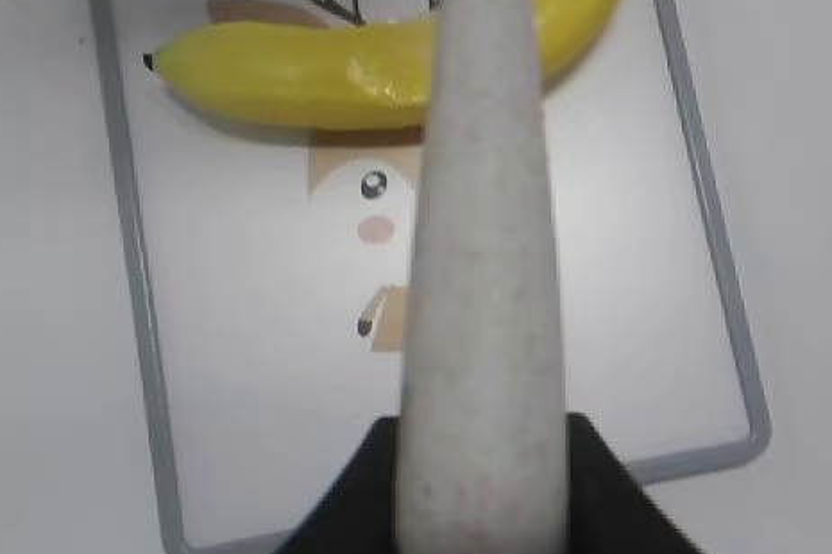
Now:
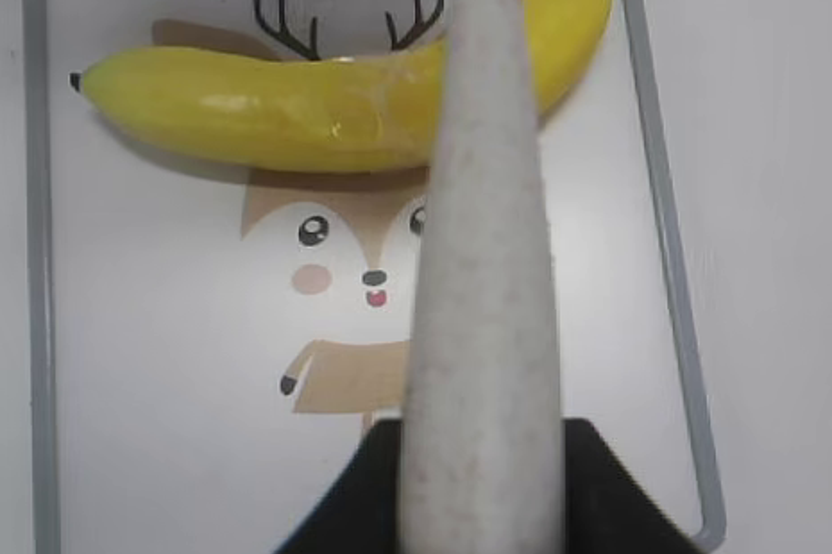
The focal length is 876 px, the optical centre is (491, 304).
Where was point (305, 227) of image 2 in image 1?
[365, 182]
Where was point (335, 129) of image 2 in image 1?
[387, 89]
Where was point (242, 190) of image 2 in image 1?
[306, 152]
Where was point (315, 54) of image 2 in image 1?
[360, 19]
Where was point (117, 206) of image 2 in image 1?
[192, 176]
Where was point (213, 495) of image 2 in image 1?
[306, 430]
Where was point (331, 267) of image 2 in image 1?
[393, 217]
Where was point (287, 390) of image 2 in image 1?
[363, 332]
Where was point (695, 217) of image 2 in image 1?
[725, 143]
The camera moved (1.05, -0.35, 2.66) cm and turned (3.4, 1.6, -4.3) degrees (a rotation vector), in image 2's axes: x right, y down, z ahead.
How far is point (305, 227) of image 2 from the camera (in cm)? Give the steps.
In image 1: (365, 182)
Lens distortion: small
Without the rotation = (365, 182) rotated by (-3.4, -1.6, 4.3) degrees = (348, 224)
Shift in x = 348 − 305 = 43 px
Pixels from centre = 348 − 491 = -143 px
Depth = (focal length × move right − pixels from centre × move ahead) / shift = (876 × 1.05 − (-143) × 2.66) / 43 = (919.8 − (-380.38)) / 43 = 1300.18 / 43 = 30.2 cm
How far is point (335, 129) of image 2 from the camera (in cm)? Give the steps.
In image 1: (387, 89)
Lens distortion: small
Without the rotation = (387, 89) rotated by (-3.4, -1.6, 4.3) degrees = (378, 135)
Shift in x = 378 − 335 = 43 px
Pixels from centre = 378 − 491 = -113 px
Depth = (focal length × move right − pixels from centre × move ahead) / shift = (876 × 1.05 − (-113) × 2.66) / 43 = (919.8 − (-300.58)) / 43 = 1220.38 / 43 = 28.4 cm
